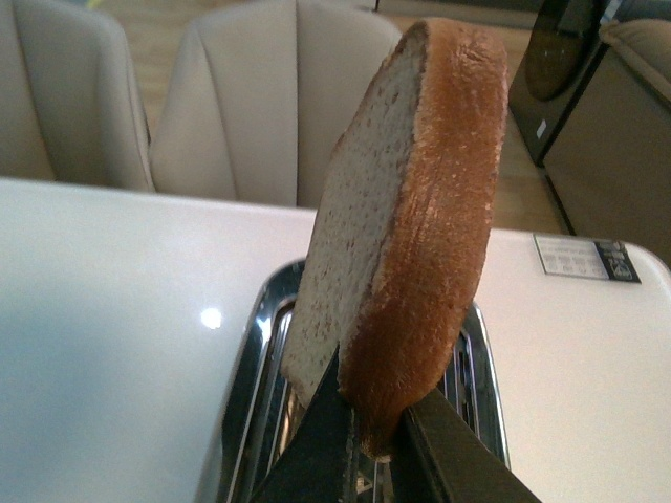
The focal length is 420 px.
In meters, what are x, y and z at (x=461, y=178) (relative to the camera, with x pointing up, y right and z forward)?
(0.014, 0.022, 0.072)

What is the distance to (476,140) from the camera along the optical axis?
7.4 centimetres

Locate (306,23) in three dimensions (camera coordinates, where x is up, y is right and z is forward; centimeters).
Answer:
(37.2, -4.7, 66.3)

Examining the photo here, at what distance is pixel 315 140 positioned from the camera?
29.58 inches

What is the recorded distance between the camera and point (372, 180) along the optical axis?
9.6 centimetres

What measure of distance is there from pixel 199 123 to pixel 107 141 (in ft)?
0.459

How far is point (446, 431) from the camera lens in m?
0.067

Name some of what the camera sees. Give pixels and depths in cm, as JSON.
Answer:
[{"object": "chrome toaster", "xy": [256, 367], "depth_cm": 23.6}]

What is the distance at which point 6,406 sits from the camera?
394 millimetres

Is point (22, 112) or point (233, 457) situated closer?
point (233, 457)

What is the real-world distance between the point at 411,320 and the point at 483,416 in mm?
191

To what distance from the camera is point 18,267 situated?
0.499 meters

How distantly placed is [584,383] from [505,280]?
0.150 metres

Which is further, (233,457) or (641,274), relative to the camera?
(641,274)

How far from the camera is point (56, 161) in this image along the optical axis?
73.0 centimetres

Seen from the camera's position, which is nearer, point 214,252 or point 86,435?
point 86,435

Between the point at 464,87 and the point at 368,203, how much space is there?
0.031 meters

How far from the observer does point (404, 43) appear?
100mm
